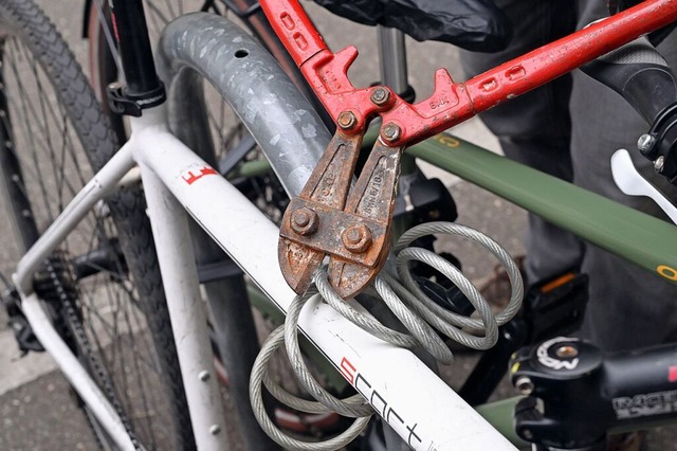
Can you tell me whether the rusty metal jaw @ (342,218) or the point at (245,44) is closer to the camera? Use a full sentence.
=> The nearer to the camera, of the rusty metal jaw @ (342,218) and the point at (245,44), is the rusty metal jaw @ (342,218).
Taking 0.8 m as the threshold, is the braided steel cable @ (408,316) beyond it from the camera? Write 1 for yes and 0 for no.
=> 1
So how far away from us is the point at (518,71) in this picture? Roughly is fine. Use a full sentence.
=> The point at (518,71) is at a depth of 1.3 m.
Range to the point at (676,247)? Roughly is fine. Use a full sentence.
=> The range from the camera to the point at (676,247) is 1.4 m.
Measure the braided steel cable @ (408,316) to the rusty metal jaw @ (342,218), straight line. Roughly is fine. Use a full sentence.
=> Taking depth into account, the braided steel cable @ (408,316) and the rusty metal jaw @ (342,218) are 0.1 m apart.
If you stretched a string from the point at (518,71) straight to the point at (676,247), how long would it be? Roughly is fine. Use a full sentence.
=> The Euclidean distance from the point at (518,71) to the point at (676,247) measures 0.3 m.
